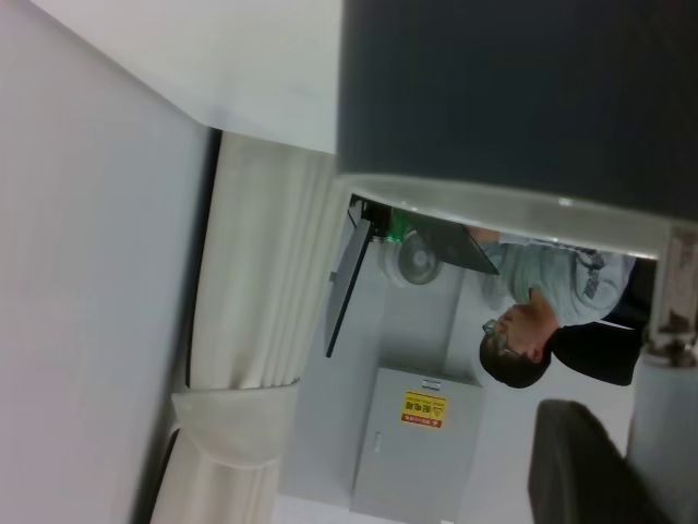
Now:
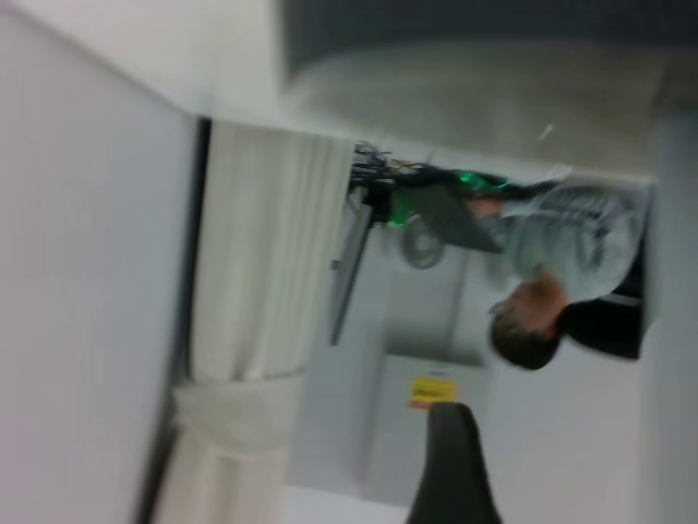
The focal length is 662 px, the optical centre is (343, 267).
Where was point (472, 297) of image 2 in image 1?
[467, 313]
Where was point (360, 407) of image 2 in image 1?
[352, 419]
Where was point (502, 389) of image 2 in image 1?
[493, 406]
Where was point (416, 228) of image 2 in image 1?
[413, 244]
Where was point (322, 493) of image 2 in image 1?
[310, 504]
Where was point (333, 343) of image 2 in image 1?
[328, 354]
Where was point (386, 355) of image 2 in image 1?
[380, 367]
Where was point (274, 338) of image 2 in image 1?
[273, 350]
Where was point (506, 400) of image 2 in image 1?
[497, 417]
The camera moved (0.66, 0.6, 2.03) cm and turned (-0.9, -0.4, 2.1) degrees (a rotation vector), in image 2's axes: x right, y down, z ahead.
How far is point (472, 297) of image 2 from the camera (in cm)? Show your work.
In image 1: (467, 313)
Lens distortion: small
With the camera's turn undone = (467, 313) rotated by (0.9, 0.4, -2.1) degrees = (473, 298)
Parallax in x = 473 − 472 = 1 px, too small to triangulate
Estimated depth ≈ 349.7 cm
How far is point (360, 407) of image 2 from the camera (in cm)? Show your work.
In image 1: (352, 419)
Lens distortion: small
With the camera's turn undone = (352, 419) rotated by (0.9, 0.4, -2.1) degrees = (362, 408)
Parallax in x = 362 − 360 = 2 px, too small to triangulate
Estimated depth ≈ 357.7 cm
